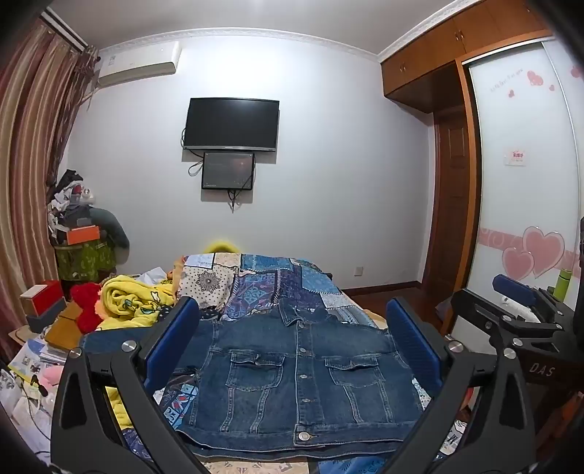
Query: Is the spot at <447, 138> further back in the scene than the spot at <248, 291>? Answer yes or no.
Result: yes
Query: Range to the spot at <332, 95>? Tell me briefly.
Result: It's 1.74 m away.
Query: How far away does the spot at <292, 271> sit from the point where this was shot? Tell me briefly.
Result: That's 1.02 m.
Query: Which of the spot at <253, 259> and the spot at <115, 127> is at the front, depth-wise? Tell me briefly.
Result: Pretty sure it's the spot at <253, 259>.
